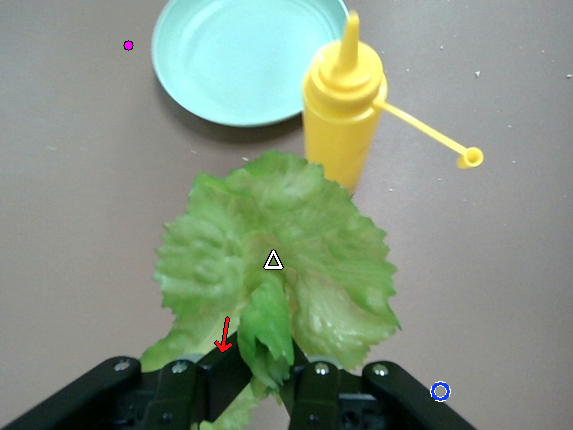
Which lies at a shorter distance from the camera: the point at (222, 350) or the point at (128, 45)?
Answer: The point at (222, 350) is closest.
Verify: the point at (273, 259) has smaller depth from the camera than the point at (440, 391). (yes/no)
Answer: Yes
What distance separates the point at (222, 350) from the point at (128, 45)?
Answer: About 15.1 inches.
